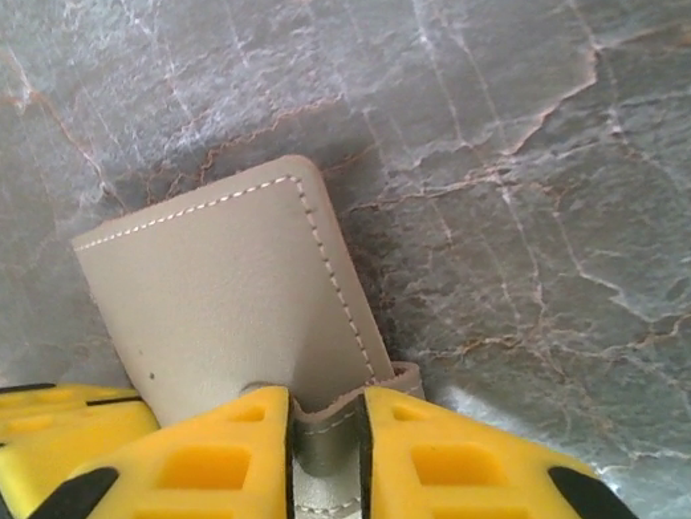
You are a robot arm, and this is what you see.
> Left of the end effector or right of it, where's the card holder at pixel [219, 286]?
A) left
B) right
A) left
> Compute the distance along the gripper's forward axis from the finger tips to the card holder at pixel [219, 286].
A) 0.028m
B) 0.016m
B) 0.016m
